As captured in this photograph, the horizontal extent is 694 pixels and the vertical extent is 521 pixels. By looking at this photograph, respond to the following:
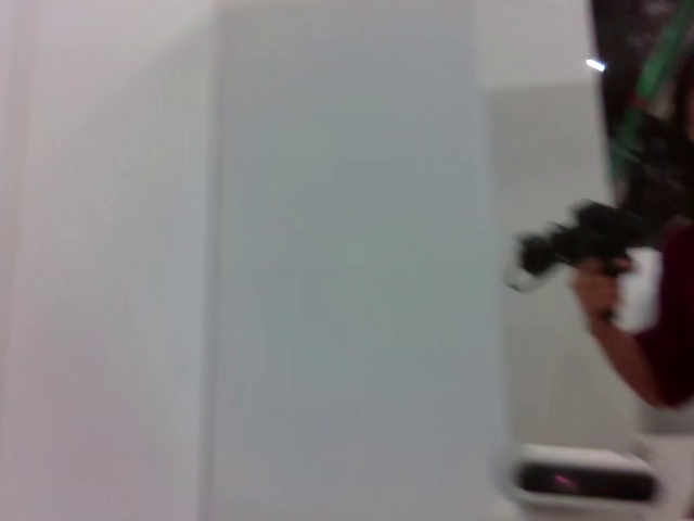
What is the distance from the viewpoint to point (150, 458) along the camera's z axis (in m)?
0.695

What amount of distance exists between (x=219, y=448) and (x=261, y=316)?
17.5 centimetres

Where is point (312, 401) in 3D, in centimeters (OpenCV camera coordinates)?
(-3.4, 17.6, 84.6)

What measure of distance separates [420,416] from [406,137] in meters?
0.376

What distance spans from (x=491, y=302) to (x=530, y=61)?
1240 mm

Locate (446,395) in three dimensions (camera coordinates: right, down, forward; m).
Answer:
(0.132, 0.165, 0.823)

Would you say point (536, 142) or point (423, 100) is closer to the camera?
point (423, 100)

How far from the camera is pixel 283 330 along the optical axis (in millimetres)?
872

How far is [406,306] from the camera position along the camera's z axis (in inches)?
33.78

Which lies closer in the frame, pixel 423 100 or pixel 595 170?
pixel 423 100

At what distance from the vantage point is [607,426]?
5.333 ft

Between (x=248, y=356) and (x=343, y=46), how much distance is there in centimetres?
46.1

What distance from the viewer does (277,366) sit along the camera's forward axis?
0.863 metres

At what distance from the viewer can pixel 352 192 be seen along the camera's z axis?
904 mm

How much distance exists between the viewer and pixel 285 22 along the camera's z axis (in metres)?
0.975

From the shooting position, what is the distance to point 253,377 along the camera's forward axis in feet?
2.833

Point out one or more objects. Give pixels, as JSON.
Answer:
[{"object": "distant person", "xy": [675, 337]}]

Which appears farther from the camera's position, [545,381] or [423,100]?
[545,381]
